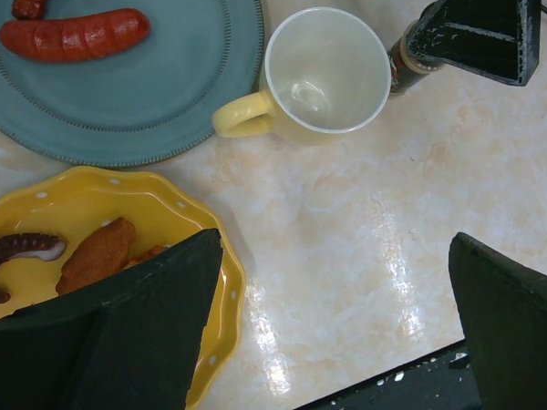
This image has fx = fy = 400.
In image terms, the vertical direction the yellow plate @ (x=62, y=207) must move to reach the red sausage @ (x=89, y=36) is up.
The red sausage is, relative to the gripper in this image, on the left.
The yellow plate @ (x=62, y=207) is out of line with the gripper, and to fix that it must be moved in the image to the right.
